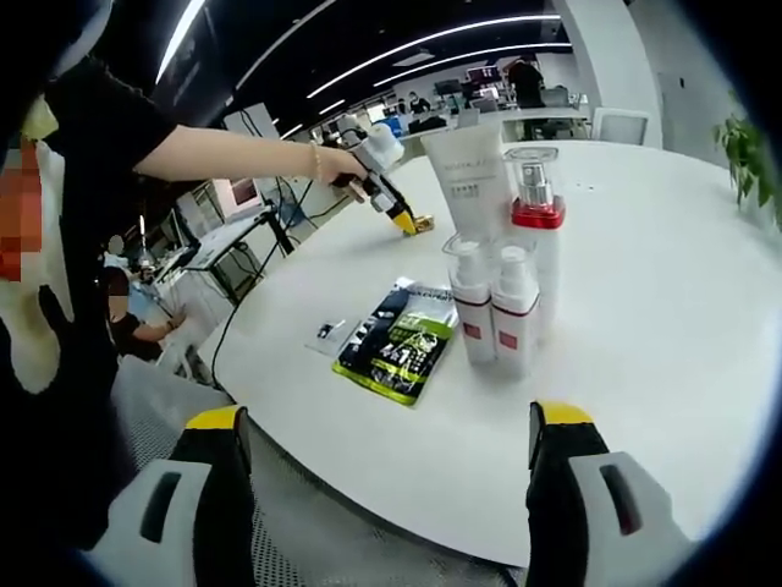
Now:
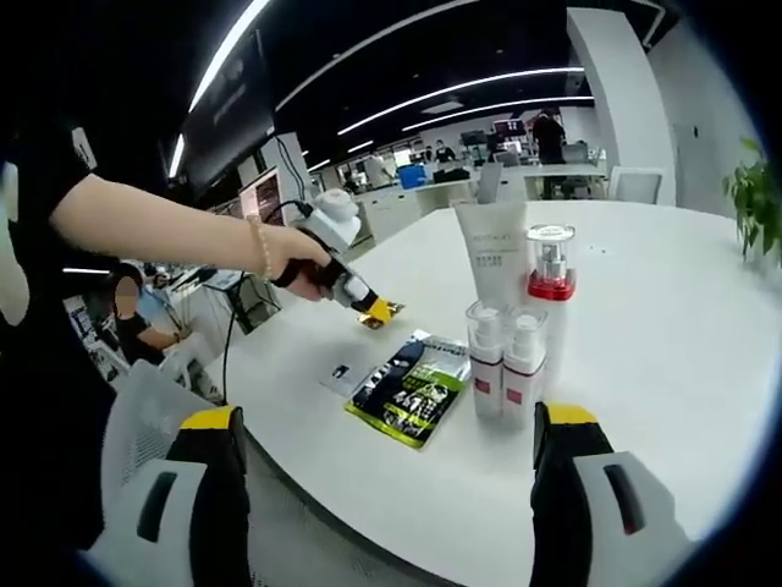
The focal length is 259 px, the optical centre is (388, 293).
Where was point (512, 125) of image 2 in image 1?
[487, 72]
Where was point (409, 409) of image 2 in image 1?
[398, 362]
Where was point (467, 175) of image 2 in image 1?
[443, 123]
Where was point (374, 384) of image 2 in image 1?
[360, 340]
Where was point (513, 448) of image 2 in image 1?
[510, 398]
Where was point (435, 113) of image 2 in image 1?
[406, 65]
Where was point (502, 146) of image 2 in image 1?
[478, 93]
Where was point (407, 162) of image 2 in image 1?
[381, 116]
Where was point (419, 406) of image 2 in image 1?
[408, 358]
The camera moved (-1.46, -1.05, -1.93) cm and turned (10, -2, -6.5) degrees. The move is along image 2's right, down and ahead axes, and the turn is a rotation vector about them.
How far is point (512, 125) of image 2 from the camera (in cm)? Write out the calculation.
In image 1: (487, 72)
Lens distortion: too large to triangulate
Depth ≈ 379.6 cm
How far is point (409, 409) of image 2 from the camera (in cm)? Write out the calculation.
In image 1: (398, 362)
Lens distortion: too large to triangulate
Depth ≈ 26.1 cm
